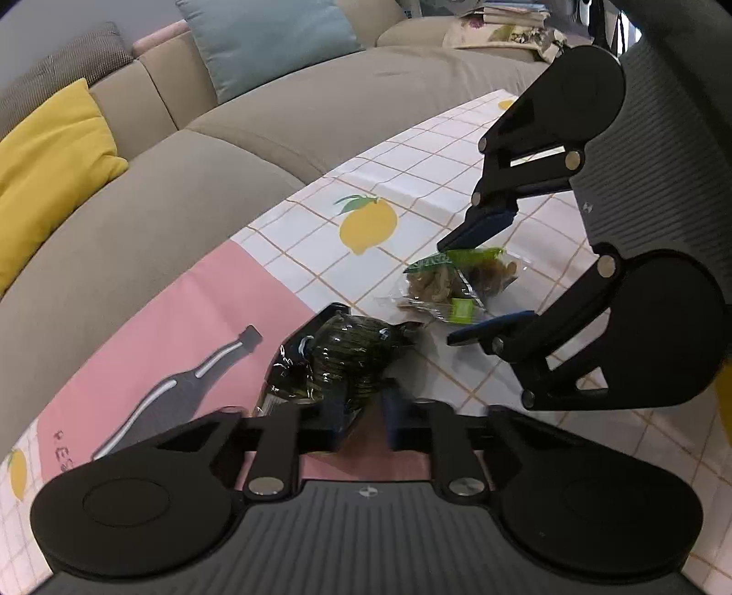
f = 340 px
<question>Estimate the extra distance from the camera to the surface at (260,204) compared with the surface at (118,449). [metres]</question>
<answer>0.171 metres.</answer>
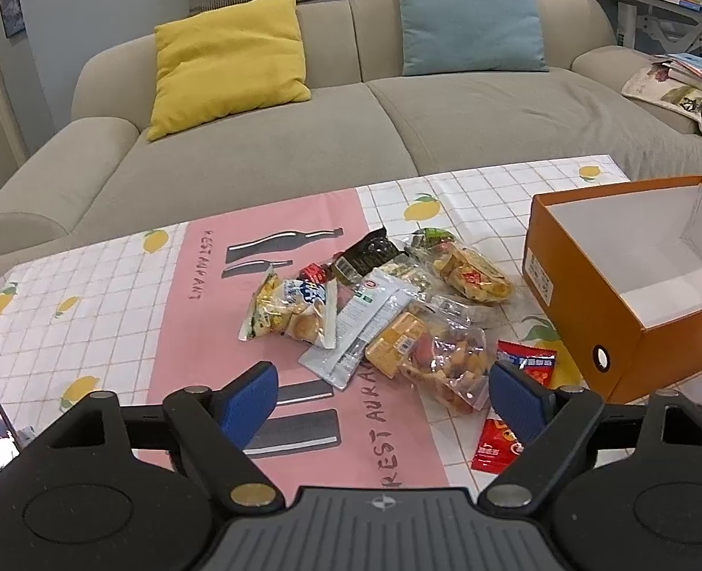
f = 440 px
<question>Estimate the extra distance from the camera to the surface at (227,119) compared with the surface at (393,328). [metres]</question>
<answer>0.589 metres.</answer>
